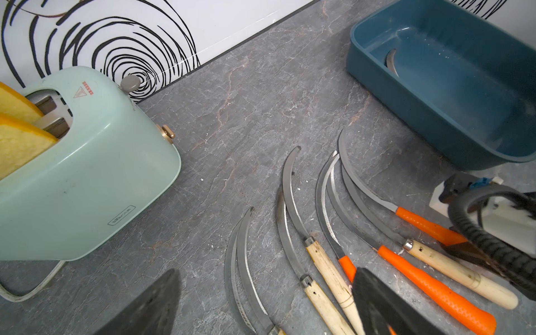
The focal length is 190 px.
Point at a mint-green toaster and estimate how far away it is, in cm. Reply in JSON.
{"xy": [73, 196], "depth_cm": 21.0}
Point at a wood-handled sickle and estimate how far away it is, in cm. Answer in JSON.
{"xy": [334, 279], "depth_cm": 26.0}
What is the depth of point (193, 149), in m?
0.369
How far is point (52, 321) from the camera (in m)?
0.271
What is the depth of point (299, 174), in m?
0.341
